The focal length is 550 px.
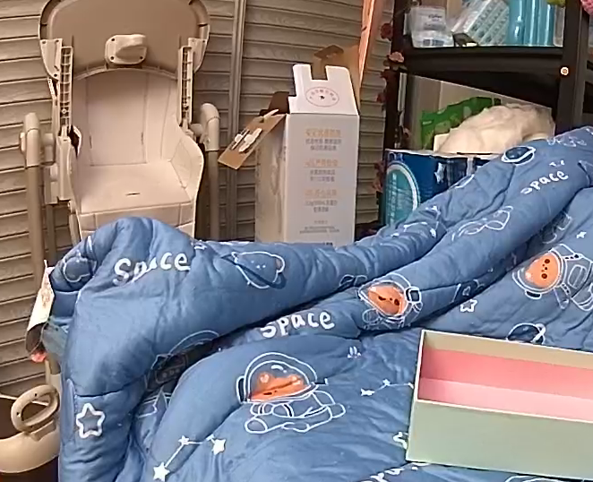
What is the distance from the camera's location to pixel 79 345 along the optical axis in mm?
438

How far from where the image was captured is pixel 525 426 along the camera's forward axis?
1.104 ft

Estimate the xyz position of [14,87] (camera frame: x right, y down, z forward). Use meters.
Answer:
(-0.782, -0.458, 1.353)

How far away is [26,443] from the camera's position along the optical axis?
107.0cm

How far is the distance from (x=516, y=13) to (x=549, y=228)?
1.918 feet

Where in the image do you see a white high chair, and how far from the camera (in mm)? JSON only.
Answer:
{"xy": [125, 110], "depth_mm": 1496}

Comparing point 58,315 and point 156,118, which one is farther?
point 156,118

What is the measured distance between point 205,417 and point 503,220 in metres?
0.44

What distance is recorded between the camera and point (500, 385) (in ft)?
1.58

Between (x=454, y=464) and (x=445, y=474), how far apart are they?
0.01 m

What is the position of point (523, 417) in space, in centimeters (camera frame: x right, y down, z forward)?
(15.3, 11.6, 33.6)

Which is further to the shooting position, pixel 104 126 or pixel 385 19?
pixel 104 126

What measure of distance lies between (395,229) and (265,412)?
15.72 inches

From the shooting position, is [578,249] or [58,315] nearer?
[58,315]

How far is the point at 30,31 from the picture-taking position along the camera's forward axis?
1.35 m

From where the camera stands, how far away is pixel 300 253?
1.876 feet

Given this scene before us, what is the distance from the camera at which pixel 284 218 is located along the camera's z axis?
860mm

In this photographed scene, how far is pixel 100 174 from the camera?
1.45 metres

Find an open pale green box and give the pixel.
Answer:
[532,404]
